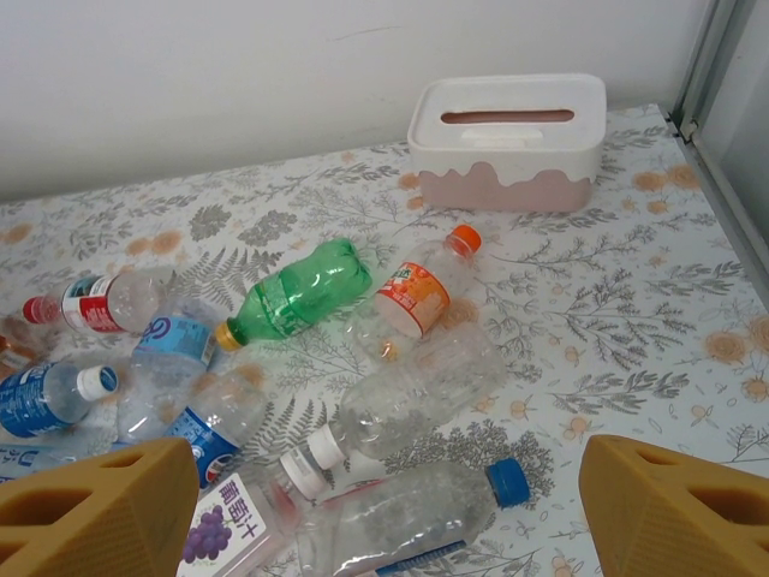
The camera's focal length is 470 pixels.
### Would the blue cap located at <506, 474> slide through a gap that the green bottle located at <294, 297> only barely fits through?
yes

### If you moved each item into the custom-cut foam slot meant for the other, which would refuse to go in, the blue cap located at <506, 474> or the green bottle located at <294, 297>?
the green bottle

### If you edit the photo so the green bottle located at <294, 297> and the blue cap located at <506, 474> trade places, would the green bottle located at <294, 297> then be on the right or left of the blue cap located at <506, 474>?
right

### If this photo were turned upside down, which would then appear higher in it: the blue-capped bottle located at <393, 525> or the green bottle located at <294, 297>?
the blue-capped bottle

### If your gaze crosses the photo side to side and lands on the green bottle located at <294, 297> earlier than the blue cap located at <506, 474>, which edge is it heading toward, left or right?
right

